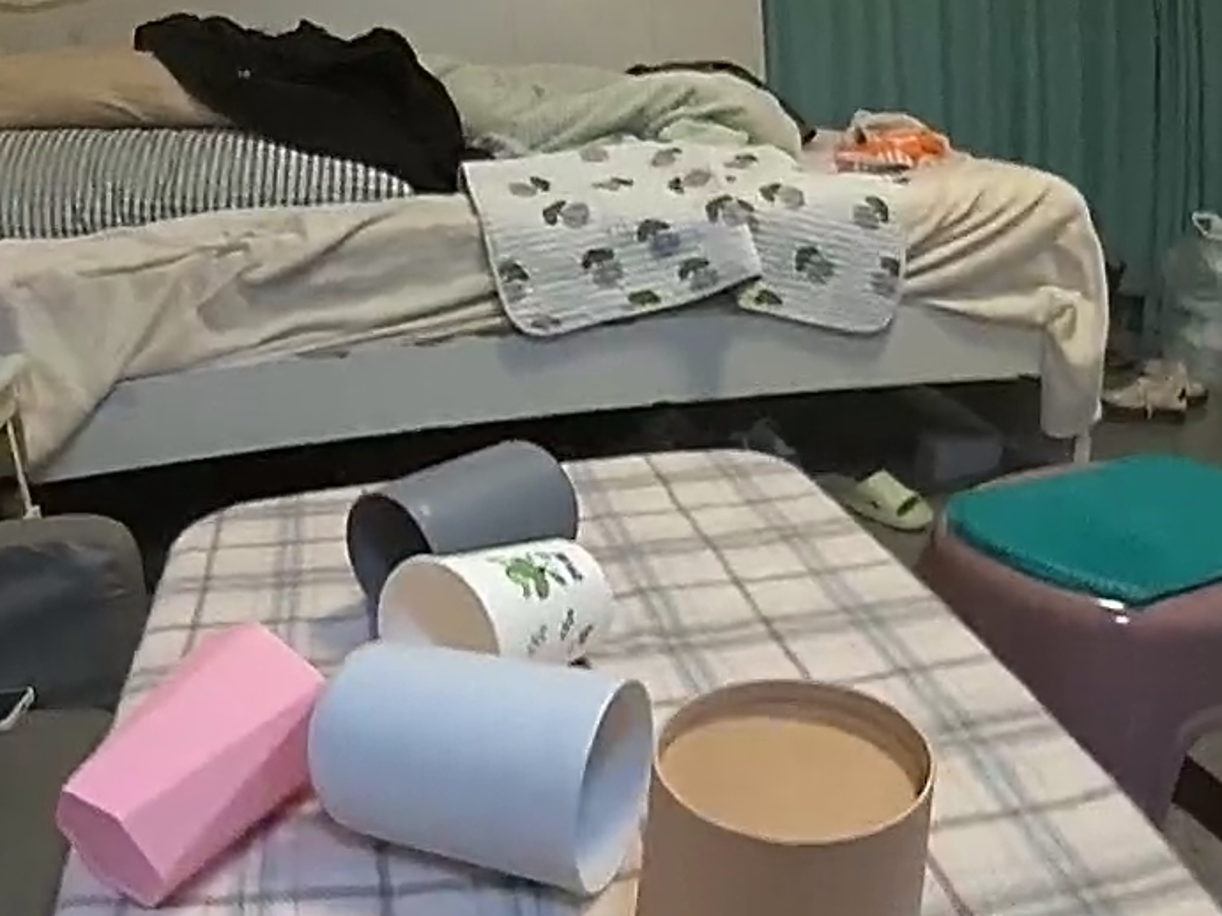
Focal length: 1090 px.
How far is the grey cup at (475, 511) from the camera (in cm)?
54.7
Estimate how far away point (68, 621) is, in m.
0.88
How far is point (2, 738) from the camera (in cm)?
83.6
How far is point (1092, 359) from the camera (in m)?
1.61
